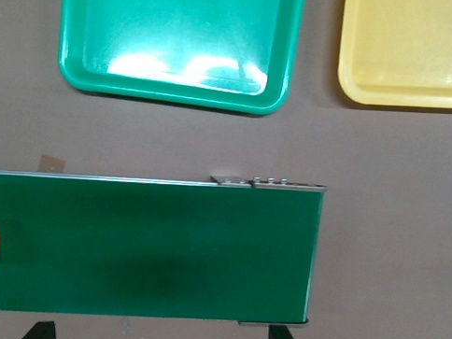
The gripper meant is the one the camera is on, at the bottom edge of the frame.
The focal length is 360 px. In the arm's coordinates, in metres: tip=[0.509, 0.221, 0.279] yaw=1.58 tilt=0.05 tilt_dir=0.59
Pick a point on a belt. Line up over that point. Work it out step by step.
Belt: at (167, 247)
Where the gripper would land: (171, 227)
Offset right in the picture ≈ -0.004 m
Offset up in the picture ≈ -0.022 m
Picture right, in the arm's axes = (cos(yaw), sin(yaw)) = (cos(1.58), sin(1.58)) = (-0.009, 1.000)
Picture up, in the arm's axes = (-sin(yaw), cos(yaw)) = (-1.000, -0.009)
Move = offset right × picture right + offset up × picture up = -0.004 × (-0.009, 1.000) + (-0.022) × (-1.000, -0.009) = (0.022, -0.004) m
Target = tip + move = (0.509, 0.221) + (0.022, -0.004) = (0.531, 0.217) m
Length of the move = √(0.022² + (-0.004)²) = 0.022 m
Lined up before moving (within 0.02 m)? 0.022 ≥ 0.02, so no
